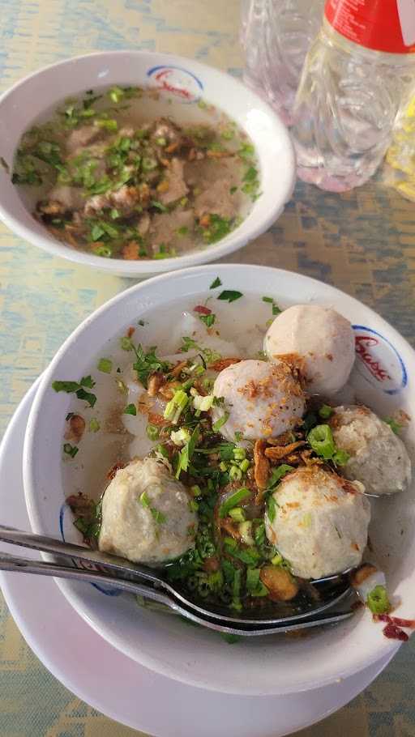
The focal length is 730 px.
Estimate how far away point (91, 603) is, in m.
0.281
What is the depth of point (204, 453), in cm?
32.6
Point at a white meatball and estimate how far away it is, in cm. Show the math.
Location: (319, 522)
Opposite edges: (307, 468), (330, 574)
Size in pixels = √((330 - 307)² + (574 - 468)²) = 108 px
Actual size ≈ 4.4 cm
Depth = focal length × actual size / size in pixels = 730 × 4.4 / 108 = 29.7 cm
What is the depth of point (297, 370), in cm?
33.3
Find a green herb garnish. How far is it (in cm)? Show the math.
Location: (78, 389)
Opposite edges: (52, 382), (96, 396)
Size in pixels = √((96 - 52)² + (396 - 382)²) = 46 px
Actual size ≈ 2.1 cm
Depth = focal length × actual size / size in pixels = 730 × 2.1 / 46 = 33.3 cm
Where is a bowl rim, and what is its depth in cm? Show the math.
Location: (30, 481)
Opposite edges: (153, 277), (237, 692)
Size in pixels = √((237 - 153)² + (692 - 277)²) = 423 px
Actual size ≈ 17.3 cm
Depth = focal length × actual size / size in pixels = 730 × 17.3 / 423 = 29.9 cm
